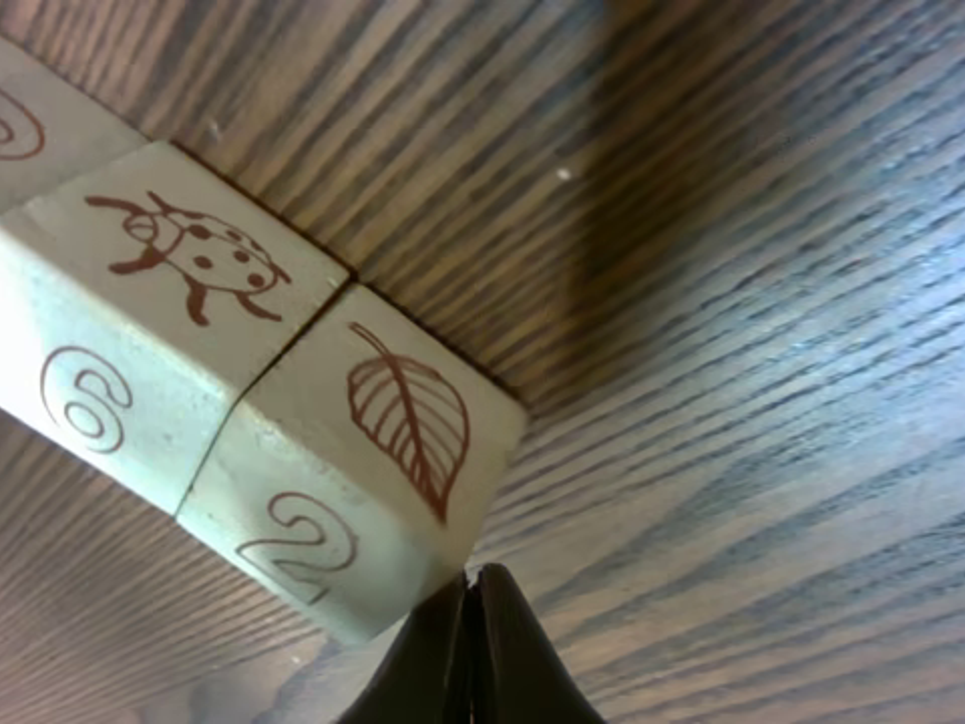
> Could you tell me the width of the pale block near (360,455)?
3.1 centimetres
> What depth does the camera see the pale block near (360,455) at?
7.5 centimetres
